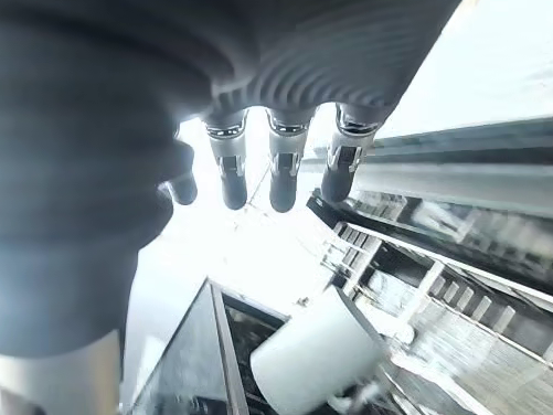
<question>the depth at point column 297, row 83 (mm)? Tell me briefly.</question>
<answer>Point column 297, row 83 is at a depth of 84 millimetres.</answer>
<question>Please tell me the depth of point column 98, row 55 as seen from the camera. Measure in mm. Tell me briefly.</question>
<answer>Seen from the camera, point column 98, row 55 lies at a depth of 46 millimetres.</answer>
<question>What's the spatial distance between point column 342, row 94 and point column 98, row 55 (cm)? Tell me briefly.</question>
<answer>A string stretched from point column 342, row 94 to point column 98, row 55 would measure 6.0 centimetres.</answer>
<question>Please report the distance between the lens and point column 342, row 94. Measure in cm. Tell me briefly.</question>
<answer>Point column 342, row 94 lies at roughly 9.1 centimetres from the camera.</answer>
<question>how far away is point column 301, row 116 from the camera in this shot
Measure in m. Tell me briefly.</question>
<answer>Measured from the camera, point column 301, row 116 is 0.122 metres away.</answer>
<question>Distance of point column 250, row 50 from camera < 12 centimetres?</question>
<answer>Yes.</answer>
